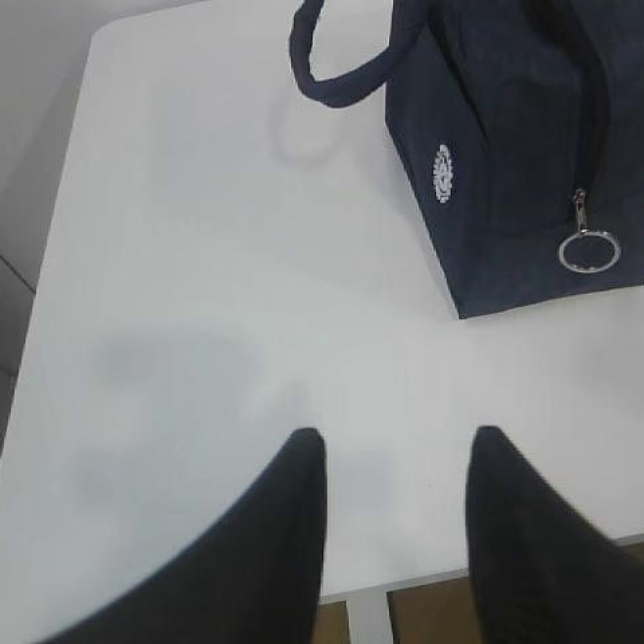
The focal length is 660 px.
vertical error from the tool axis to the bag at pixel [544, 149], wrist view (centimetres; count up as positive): +3.0
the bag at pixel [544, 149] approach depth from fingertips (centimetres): 22.2
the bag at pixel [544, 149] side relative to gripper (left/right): right
